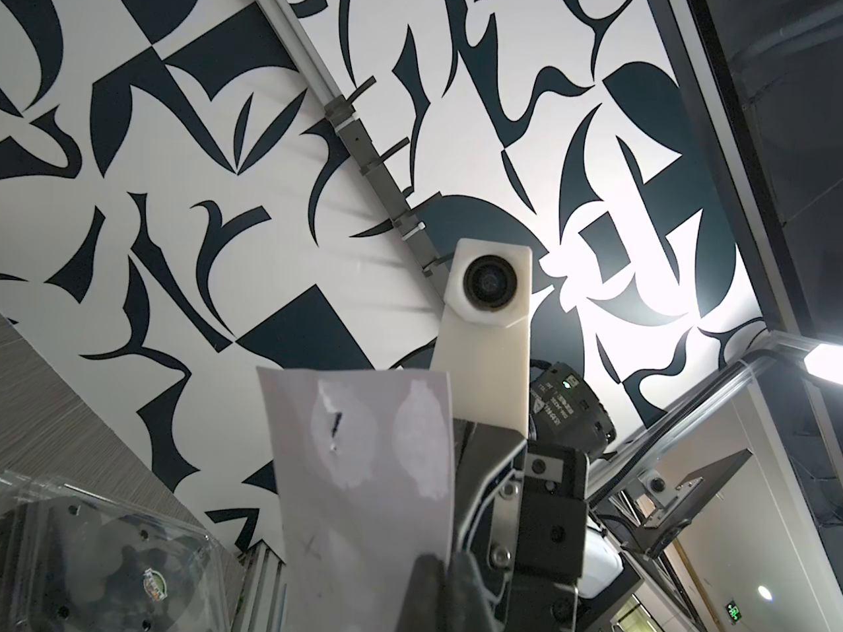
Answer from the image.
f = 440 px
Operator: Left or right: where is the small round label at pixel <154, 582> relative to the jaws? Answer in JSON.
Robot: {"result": "left"}
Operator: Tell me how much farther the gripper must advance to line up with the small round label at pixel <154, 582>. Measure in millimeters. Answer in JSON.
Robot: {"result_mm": 168}
